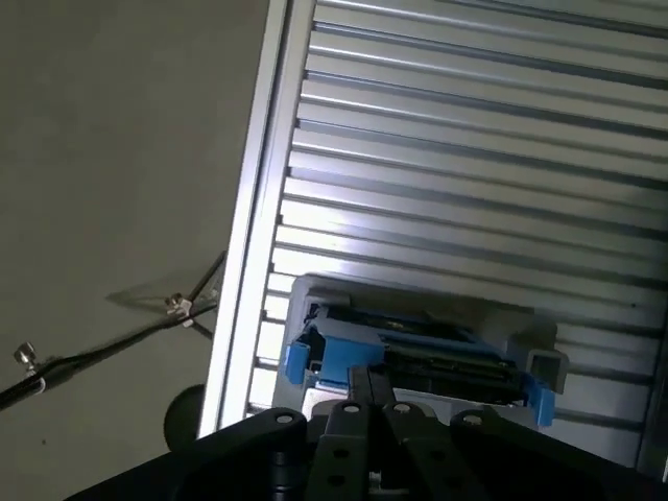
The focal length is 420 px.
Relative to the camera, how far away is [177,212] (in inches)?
45.79

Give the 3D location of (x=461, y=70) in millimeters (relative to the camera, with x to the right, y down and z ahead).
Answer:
(105, -152, 337)

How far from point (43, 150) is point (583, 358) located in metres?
1.420

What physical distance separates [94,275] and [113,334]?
0.179 meters

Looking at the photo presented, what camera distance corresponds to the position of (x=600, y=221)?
0.337m

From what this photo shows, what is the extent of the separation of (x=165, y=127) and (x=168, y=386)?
2.405 ft

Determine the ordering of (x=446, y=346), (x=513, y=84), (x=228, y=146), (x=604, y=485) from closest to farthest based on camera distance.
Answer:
(x=604, y=485), (x=446, y=346), (x=513, y=84), (x=228, y=146)

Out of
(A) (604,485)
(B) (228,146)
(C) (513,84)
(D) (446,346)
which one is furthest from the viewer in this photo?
(B) (228,146)

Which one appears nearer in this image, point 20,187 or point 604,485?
point 604,485

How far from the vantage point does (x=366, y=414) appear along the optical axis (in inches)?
4.35

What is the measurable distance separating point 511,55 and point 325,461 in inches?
14.05

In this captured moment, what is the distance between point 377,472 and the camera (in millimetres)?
112

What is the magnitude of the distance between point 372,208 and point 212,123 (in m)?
0.964

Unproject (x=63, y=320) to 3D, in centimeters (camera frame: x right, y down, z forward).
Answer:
(-78.0, 18.7, 117.9)

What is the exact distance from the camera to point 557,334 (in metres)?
0.338

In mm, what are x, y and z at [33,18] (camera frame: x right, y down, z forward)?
(-885, -703, 1209)

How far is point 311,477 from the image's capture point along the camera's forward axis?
0.264 ft

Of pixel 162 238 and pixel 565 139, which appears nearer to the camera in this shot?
pixel 565 139

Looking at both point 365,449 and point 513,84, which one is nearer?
point 365,449

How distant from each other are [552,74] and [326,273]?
24.8 cm

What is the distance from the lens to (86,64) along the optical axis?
1.188m

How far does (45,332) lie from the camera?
1182mm

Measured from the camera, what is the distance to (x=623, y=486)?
79 mm
